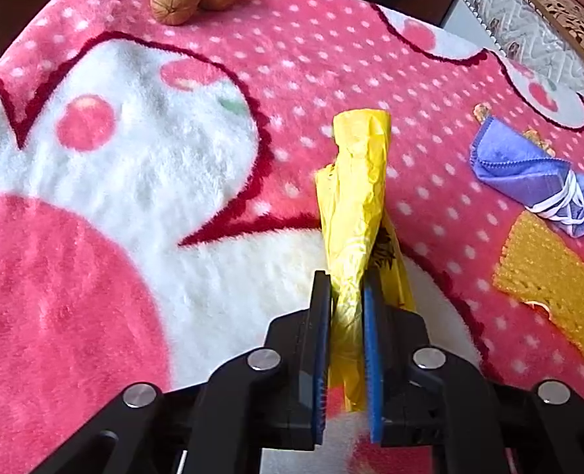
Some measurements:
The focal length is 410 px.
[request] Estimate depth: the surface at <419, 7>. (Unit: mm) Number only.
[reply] 1164
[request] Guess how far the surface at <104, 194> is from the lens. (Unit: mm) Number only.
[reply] 146
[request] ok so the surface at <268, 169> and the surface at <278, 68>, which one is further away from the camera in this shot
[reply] surface at <278, 68>
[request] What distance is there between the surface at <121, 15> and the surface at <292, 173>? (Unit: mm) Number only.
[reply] 145
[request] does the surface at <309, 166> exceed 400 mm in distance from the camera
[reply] No
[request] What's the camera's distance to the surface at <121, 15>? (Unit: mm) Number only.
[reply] 199
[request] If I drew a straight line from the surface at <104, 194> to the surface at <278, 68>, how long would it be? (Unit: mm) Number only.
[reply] 127
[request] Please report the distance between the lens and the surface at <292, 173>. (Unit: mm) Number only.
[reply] 179
